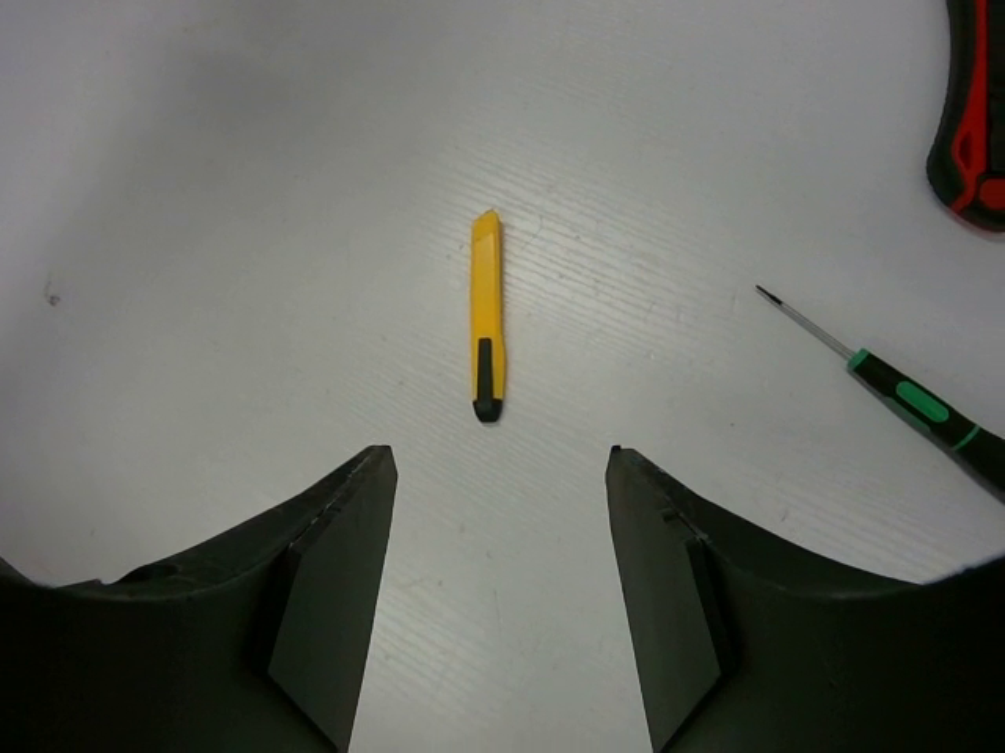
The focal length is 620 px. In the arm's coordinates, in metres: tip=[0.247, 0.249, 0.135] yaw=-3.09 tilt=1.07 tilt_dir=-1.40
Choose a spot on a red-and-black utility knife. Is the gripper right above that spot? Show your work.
Red-and-black utility knife: at (968, 152)
Going straight down, the gripper lands at: (569, 479)
Offset right in the picture: about 0.168 m
Offset up in the picture: about 0.126 m
Picture right, in the arm's axes = (cos(yaw), sin(yaw)) = (cos(-3.09), sin(-3.09)) = (-0.999, -0.052)
Picture up, in the arm's axes = (-sin(yaw), cos(yaw)) = (0.052, -0.999)
Move = offset right * picture right + offset up * picture up = 0.168 * (-0.999, -0.052) + 0.126 * (0.052, -0.999) = (-0.161, -0.135) m
Target = tip + move = (0.247, 0.249) + (-0.161, -0.135) = (0.086, 0.114) m
Length of the move = sqrt((-0.161)^2 + (-0.135)^2) = 0.210 m
Lined up (within 0.02 m)? 0.210 >= 0.02, so no
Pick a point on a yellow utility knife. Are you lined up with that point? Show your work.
Yellow utility knife: at (487, 234)
Going straight down, the gripper lands at: (569, 479)
Offset right in the picture: about -0.034 m
Offset up in the picture: about 0.117 m
Picture right, in the arm's axes = (cos(yaw), sin(yaw)) = (cos(-3.09), sin(-3.09)) = (-0.999, -0.052)
Picture up, in the arm's axes = (-sin(yaw), cos(yaw)) = (0.052, -0.999)
Move = offset right * picture right + offset up * picture up = -0.034 * (-0.999, -0.052) + 0.117 * (0.052, -0.999) = (0.040, -0.115) m
Target = tip + move = (0.247, 0.249) + (0.040, -0.115) = (0.287, 0.134) m
Length of the move = sqrt(0.040^2 + (-0.115)^2) = 0.122 m
Lined up (within 0.02 m)? 0.122 >= 0.02, so no
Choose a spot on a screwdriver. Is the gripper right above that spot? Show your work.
Screwdriver: at (971, 446)
Going straight down, the gripper lands at: (569, 479)
Offset right in the picture: about 0.155 m
Offset up in the picture: about 0.009 m
Picture right, in the arm's axes = (cos(yaw), sin(yaw)) = (cos(-3.09), sin(-3.09)) = (-0.999, -0.052)
Picture up, in the arm's axes = (-sin(yaw), cos(yaw)) = (0.052, -0.999)
Move = offset right * picture right + offset up * picture up = 0.155 * (-0.999, -0.052) + 0.009 * (0.052, -0.999) = (-0.154, -0.017) m
Target = tip + move = (0.247, 0.249) + (-0.154, -0.017) = (0.093, 0.232) m
Length of the move = sqrt((-0.154)^2 + (-0.017)^2) = 0.155 m
Lined up (within 0.02 m)? 0.155 >= 0.02, so no
